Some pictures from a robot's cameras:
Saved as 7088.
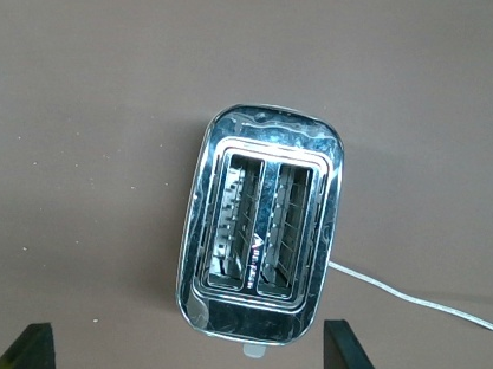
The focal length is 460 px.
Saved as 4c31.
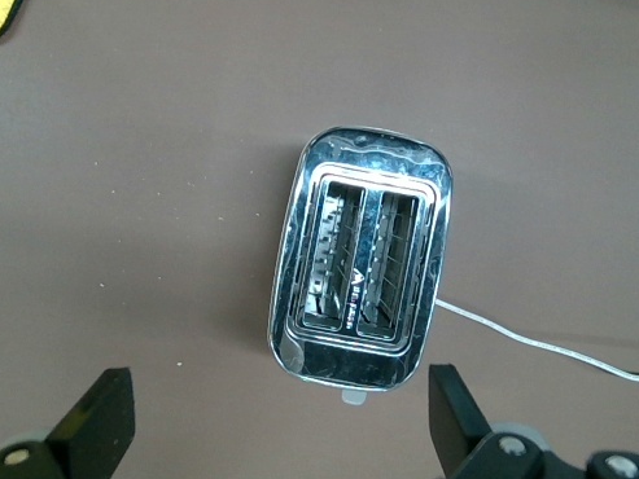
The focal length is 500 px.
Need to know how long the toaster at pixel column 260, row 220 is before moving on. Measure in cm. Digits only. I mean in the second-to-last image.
24.7
